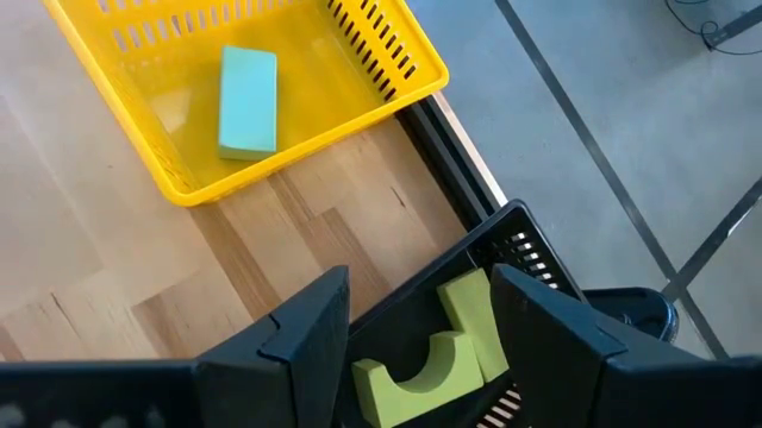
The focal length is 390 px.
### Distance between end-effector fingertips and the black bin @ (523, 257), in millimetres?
139

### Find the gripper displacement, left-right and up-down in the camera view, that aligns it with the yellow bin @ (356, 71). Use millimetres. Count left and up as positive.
[+32, +55]

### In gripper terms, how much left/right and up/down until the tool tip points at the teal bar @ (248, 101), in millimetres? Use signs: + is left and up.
[+86, +40]

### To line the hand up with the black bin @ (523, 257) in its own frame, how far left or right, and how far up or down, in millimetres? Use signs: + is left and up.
[-69, -48]

